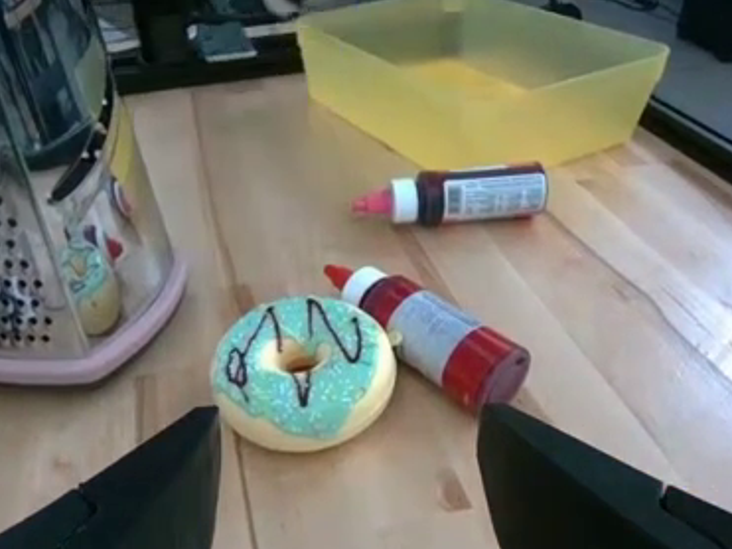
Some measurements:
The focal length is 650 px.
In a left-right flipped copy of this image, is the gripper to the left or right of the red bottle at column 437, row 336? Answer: Right
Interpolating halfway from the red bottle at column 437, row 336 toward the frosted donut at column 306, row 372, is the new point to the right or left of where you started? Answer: Left
